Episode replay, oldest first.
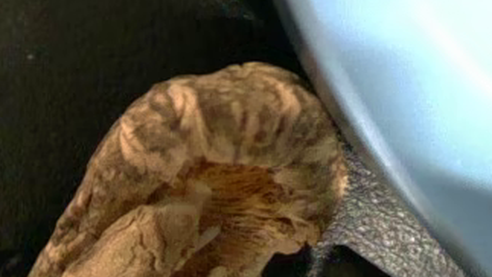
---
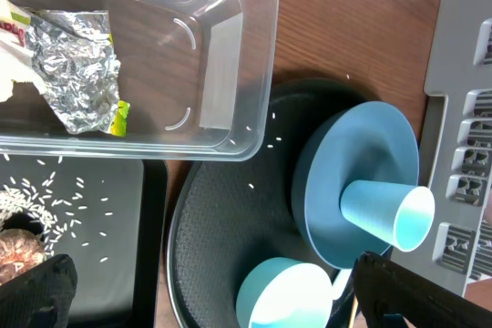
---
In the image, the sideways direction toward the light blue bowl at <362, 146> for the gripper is right.
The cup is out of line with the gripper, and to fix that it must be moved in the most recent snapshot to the left.
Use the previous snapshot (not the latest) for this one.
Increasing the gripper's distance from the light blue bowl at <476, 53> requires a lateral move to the left.
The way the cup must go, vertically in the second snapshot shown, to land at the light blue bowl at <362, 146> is up.
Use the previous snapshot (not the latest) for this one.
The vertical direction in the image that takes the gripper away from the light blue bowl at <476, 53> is down.
